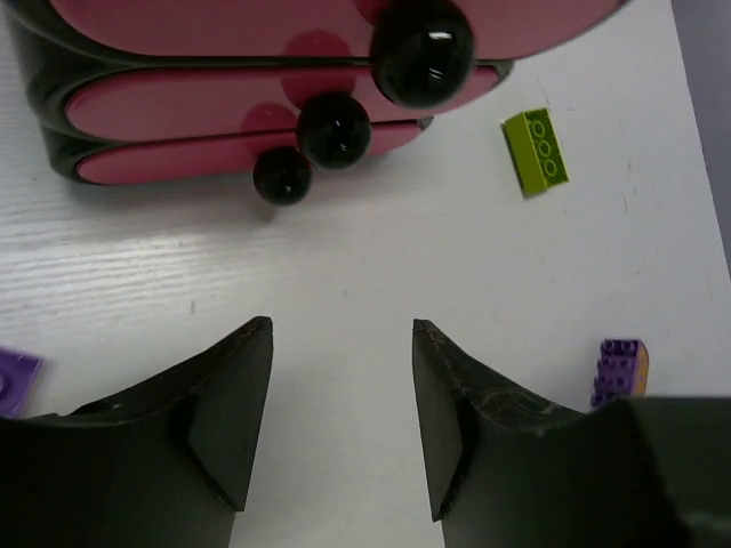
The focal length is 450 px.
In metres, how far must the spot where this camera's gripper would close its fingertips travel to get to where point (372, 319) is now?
0.14

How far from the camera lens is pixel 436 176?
1.073 feet

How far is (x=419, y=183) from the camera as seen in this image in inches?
12.54

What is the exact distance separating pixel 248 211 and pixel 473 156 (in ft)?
0.61

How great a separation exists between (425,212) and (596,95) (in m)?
0.26

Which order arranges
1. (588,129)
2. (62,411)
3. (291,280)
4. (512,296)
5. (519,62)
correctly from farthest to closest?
(588,129) → (519,62) → (512,296) → (291,280) → (62,411)

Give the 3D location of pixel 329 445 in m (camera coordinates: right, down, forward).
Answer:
(-0.016, 0.099, 0.265)

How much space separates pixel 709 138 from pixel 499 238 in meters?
0.44

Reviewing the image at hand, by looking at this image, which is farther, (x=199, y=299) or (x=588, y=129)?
(x=588, y=129)

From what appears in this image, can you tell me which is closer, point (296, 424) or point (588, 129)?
point (296, 424)

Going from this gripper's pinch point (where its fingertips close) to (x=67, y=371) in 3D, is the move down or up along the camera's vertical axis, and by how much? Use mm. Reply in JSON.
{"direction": "down", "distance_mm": 27}

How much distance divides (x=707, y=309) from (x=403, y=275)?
41.7 centimetres

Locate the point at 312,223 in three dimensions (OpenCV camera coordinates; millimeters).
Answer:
(-27, -34, 275)

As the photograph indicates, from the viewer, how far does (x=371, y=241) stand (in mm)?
294

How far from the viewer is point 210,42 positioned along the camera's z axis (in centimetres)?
11.7

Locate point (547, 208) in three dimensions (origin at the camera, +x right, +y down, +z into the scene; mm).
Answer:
(164, -60, 384)

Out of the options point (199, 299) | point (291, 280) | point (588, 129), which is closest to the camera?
point (199, 299)

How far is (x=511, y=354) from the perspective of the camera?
1.132 ft

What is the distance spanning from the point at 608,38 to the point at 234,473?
54.5cm

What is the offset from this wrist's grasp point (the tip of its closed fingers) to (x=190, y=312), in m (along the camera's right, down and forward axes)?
(-0.082, 0.001, 0.086)

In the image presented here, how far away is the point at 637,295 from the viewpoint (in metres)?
0.44

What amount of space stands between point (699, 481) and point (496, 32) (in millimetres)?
155

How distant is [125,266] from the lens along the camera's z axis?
0.730 ft

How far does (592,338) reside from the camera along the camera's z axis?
39.6cm

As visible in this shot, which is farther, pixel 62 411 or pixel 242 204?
pixel 242 204

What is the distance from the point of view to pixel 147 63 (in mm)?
119

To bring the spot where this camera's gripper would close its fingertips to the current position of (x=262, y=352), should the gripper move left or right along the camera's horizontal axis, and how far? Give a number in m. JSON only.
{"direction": "left", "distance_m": 0.023}
